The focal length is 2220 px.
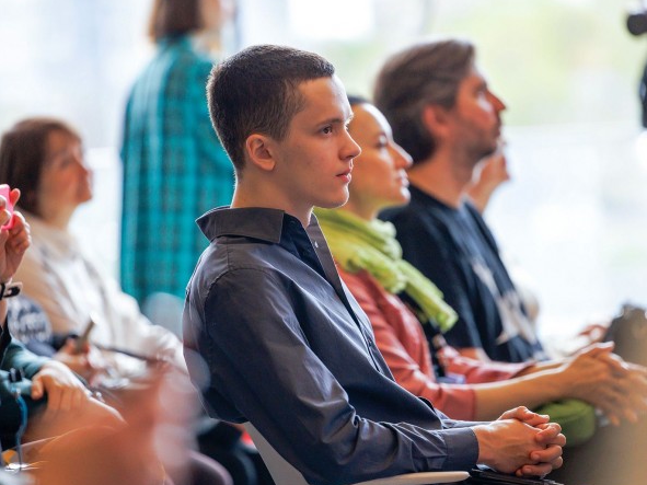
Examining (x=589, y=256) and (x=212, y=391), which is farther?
(x=589, y=256)

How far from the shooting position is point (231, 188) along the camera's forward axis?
678cm

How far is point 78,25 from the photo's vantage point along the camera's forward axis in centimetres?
894

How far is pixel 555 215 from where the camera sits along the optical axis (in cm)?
980

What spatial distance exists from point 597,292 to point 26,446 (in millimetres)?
6357

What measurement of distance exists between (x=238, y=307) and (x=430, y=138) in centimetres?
245

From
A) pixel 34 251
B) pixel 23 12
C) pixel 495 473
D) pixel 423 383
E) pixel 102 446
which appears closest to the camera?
pixel 102 446

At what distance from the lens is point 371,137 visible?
4.62m

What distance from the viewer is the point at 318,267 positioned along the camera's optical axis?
3418 mm

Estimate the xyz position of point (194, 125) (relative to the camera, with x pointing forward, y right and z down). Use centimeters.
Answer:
(670, -39, -35)

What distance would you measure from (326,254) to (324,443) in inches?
22.0

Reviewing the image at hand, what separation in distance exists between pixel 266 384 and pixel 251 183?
0.45m

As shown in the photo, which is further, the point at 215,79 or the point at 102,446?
the point at 215,79

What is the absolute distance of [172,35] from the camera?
6.72 meters

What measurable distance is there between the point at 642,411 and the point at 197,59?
258 centimetres

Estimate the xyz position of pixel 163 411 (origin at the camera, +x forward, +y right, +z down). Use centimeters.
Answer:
(265, -19, 20)

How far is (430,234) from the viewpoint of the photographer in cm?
515

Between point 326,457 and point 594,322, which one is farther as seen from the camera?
point 594,322

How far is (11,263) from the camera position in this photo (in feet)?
12.5

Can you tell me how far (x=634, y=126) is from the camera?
32.4 ft

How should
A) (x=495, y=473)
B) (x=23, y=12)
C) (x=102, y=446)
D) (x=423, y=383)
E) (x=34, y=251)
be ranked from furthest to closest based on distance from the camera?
(x=23, y=12)
(x=34, y=251)
(x=423, y=383)
(x=495, y=473)
(x=102, y=446)

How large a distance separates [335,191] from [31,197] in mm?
2268

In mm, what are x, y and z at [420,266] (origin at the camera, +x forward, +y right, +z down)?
(5114, 225, 56)
